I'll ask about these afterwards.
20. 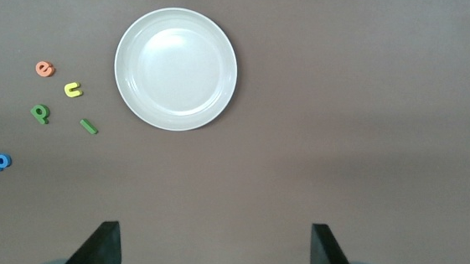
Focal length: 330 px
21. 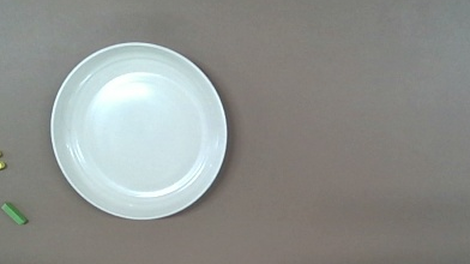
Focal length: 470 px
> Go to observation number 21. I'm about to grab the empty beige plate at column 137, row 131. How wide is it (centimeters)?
20.0
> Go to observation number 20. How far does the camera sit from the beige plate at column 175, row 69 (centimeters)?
54.5
